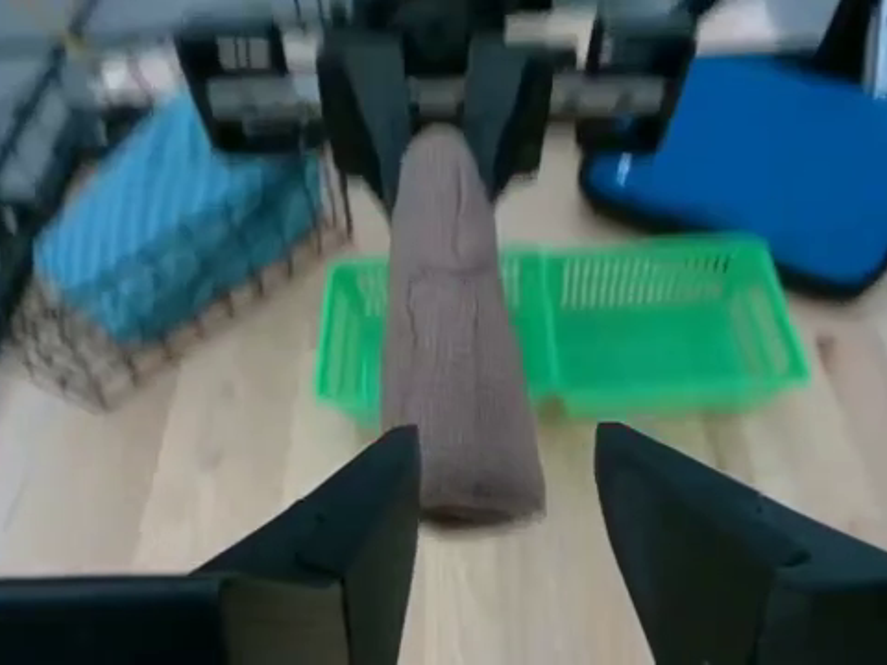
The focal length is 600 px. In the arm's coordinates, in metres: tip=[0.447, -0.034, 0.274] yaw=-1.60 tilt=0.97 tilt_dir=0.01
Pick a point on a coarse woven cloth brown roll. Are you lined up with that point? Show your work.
Coarse woven cloth brown roll: pixel (455, 381)
Where the gripper would land if lowered vertically: (508, 477)
Offset right in the image ≈ -0.011 m
Offset up in the image ≈ 0.021 m
Image right, in the arm's axes = (cos(yaw), sin(yaw)) = (cos(-1.60), sin(-1.60)) = (-0.029, -1.000)
Image up, in the arm's axes = (-sin(yaw), cos(yaw)) = (1.000, -0.029)
Move = offset right * image right + offset up * image up = -0.011 * (-0.029, -1.000) + 0.021 * (1.000, -0.029) = (0.021, 0.010) m
Goal = tip + move = (0.447, -0.034) + (0.021, 0.010) = (0.468, -0.024) m
Distance to move = sqrt(0.021^2 + 0.010^2) = 0.023 m
Lined up (within 0.02 m)? 0.023 >= 0.02, so no
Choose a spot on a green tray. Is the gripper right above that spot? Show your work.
Green tray: pixel (656, 331)
Where the gripper would land if lowered vertically: (508, 477)
Offset right in the image ≈ 0.124 m
Offset up in the image ≈ 0.215 m
Image right, in the arm's axes = (cos(yaw), sin(yaw)) = (cos(-1.60), sin(-1.60)) = (-0.029, -1.000)
Image up, in the arm's axes = (-sin(yaw), cos(yaw)) = (1.000, -0.029)
Move = offset right * image right + offset up * image up = 0.124 * (-0.029, -1.000) + 0.215 * (1.000, -0.029) = (0.211, -0.130) m
Goal = tip + move = (0.447, -0.034) + (0.211, -0.130) = (0.658, -0.164) m
Distance to move = sqrt(0.211^2 + (-0.130)^2) = 0.248 m
Lined up (within 0.02 m)? 0.248 >= 0.02, so no
